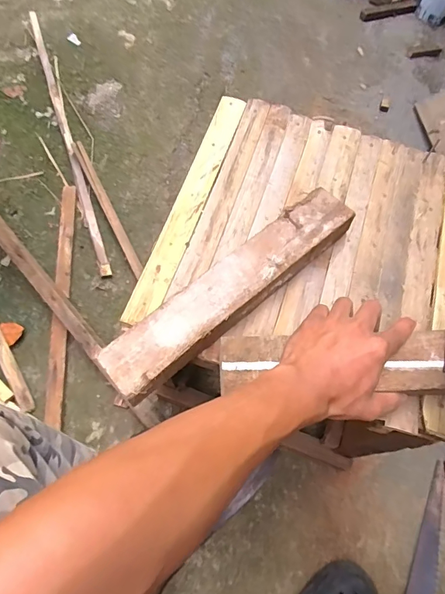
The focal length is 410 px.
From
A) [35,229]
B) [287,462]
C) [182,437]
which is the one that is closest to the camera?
[182,437]

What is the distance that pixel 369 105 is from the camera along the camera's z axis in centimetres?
113.5

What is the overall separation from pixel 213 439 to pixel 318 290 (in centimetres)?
27.8

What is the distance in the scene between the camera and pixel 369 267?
0.500m

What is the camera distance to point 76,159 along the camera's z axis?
102.6 cm

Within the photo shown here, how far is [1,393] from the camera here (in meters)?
0.795

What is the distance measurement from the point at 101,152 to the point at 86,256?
296mm

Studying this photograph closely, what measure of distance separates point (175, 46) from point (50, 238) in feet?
2.334

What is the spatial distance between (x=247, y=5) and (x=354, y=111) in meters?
0.511

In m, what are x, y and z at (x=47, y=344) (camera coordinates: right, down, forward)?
(-0.367, 0.099, 0.870)

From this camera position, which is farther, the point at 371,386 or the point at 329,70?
the point at 329,70

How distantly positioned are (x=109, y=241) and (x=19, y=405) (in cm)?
39.4

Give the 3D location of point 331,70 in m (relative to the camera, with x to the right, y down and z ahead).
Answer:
(0.317, -0.655, 1.200)

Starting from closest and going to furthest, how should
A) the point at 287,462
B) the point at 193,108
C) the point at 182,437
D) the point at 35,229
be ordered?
the point at 182,437 < the point at 287,462 < the point at 35,229 < the point at 193,108

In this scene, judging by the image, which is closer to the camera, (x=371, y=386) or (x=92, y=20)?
(x=371, y=386)

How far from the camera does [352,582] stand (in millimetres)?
647

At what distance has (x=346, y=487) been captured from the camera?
762 mm

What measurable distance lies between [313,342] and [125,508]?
9.04 inches

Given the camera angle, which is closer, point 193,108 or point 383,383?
point 383,383

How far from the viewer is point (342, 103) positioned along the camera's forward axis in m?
1.145

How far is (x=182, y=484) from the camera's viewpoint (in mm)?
225

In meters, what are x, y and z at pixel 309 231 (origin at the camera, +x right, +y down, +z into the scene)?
(0.099, -0.075, 0.469)

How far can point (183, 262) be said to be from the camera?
19.72 inches
